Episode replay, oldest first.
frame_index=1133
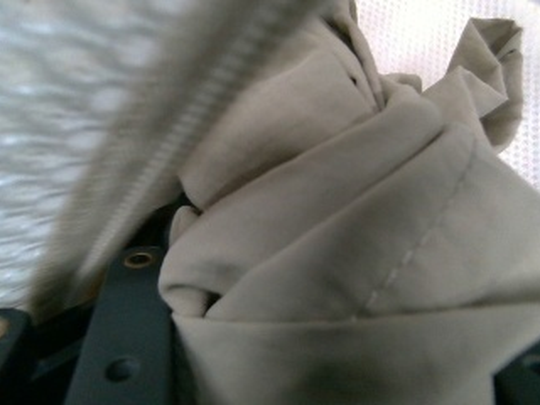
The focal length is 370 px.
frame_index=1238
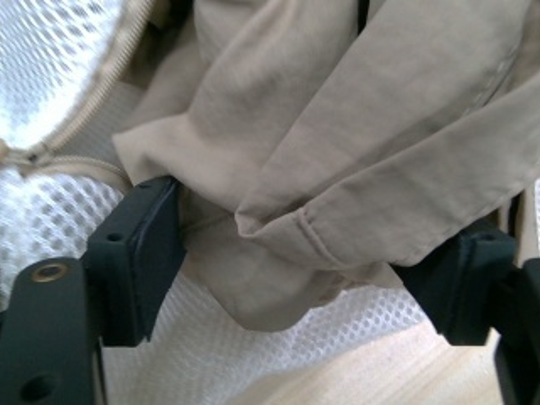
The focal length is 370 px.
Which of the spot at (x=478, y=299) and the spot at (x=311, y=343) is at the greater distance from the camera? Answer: the spot at (x=311, y=343)
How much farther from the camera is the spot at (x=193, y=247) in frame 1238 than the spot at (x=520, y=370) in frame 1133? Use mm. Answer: 48 millimetres
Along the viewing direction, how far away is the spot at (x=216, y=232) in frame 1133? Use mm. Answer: 72 millimetres
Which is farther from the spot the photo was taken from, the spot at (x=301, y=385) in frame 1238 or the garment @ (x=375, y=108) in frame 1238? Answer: the spot at (x=301, y=385) in frame 1238
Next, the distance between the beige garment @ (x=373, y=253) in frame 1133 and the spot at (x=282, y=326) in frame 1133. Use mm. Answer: 19 millimetres
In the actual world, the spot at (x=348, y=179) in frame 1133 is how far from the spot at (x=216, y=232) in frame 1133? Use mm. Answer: 27 millimetres
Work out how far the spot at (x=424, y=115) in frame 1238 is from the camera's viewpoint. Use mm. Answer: 69 millimetres
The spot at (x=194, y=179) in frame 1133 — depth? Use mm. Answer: 81 millimetres
